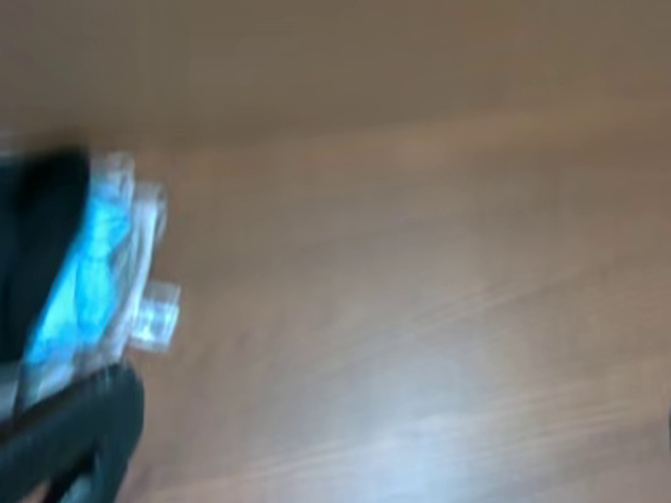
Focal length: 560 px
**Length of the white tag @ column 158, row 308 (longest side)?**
6.7 cm

